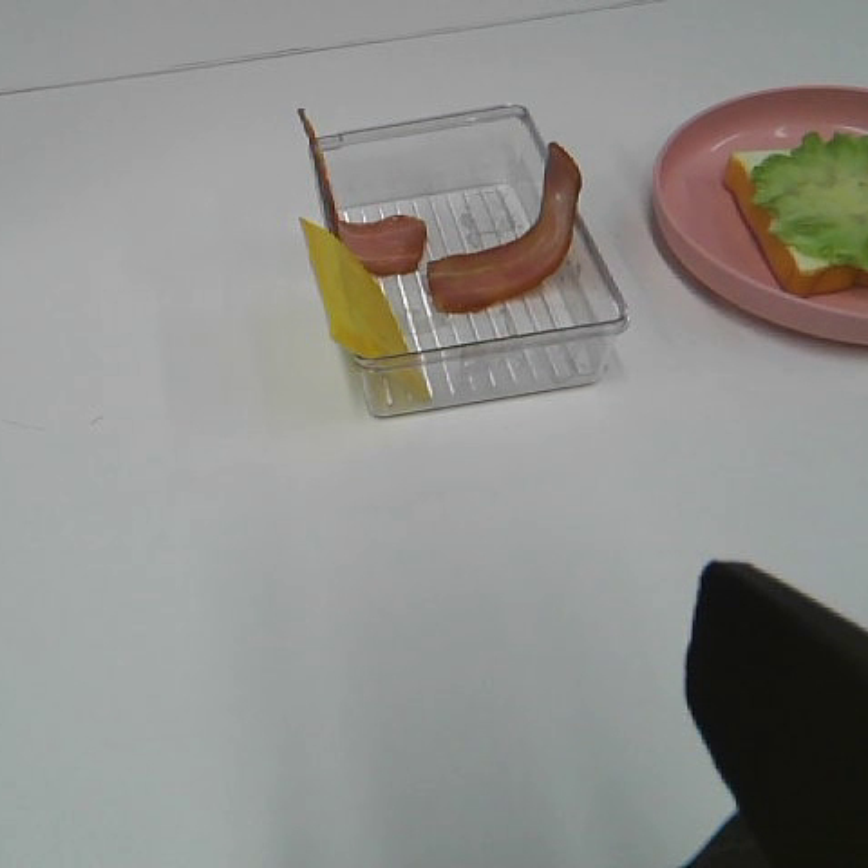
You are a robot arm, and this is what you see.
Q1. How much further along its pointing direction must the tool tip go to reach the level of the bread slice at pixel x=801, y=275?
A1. roughly 34.8 centimetres

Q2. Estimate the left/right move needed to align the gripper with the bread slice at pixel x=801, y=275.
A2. right 24.6 centimetres

